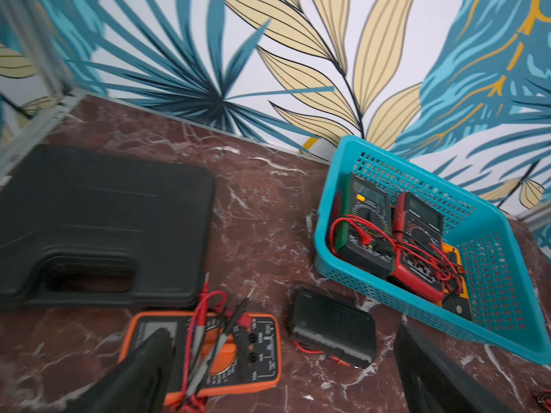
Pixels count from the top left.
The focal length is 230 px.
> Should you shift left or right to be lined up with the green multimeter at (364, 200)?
From what I can see, right.
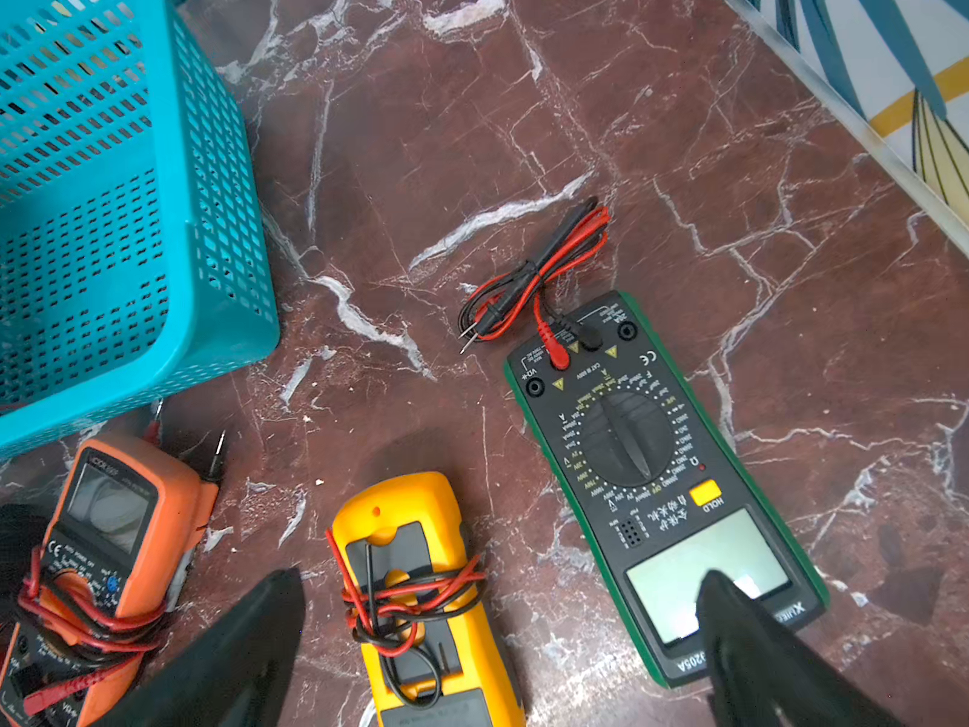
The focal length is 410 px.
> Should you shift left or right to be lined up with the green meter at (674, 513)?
From what I can see, right.
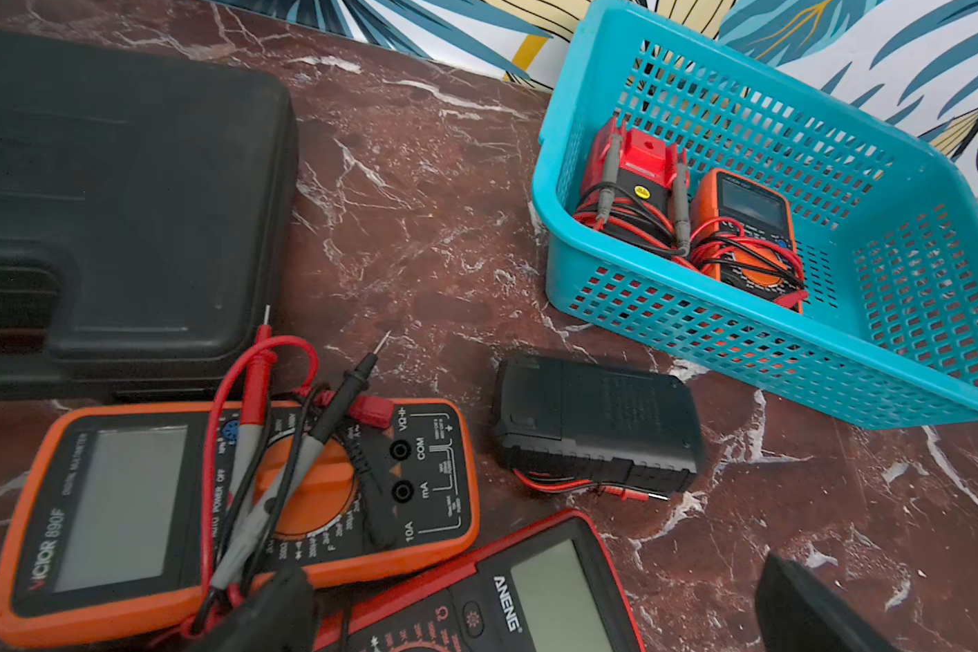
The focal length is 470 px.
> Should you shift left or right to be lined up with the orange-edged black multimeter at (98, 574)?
From what I can see, left.
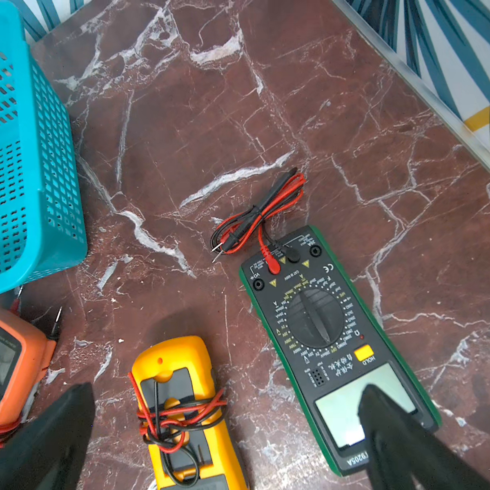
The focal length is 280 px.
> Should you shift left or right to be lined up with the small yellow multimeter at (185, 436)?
From what I can see, left.
